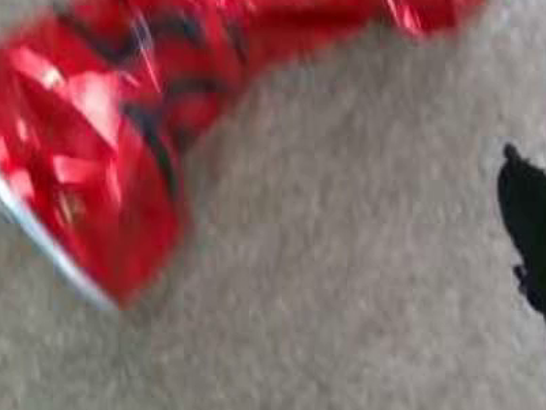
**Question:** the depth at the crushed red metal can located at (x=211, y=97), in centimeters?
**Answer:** In this image, the depth of the crushed red metal can located at (x=211, y=97) is roughly 15.2 centimetres.

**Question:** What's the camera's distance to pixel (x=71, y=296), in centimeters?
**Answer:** Measured from the camera, pixel (x=71, y=296) is 17.4 centimetres away.

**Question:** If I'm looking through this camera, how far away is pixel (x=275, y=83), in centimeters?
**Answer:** From where the picture was taken, pixel (x=275, y=83) is about 17.4 centimetres away.

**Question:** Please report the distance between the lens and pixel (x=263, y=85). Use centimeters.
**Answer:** Relative to the camera, pixel (x=263, y=85) sits at a depth of 17.4 centimetres.

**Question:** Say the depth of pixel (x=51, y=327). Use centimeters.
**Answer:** In this image, the depth of pixel (x=51, y=327) is roughly 17.3 centimetres.

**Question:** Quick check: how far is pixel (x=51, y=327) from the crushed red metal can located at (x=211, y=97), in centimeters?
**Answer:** Measured in 3D, the distance from pixel (x=51, y=327) to the crushed red metal can located at (x=211, y=97) is 6.6 centimetres.

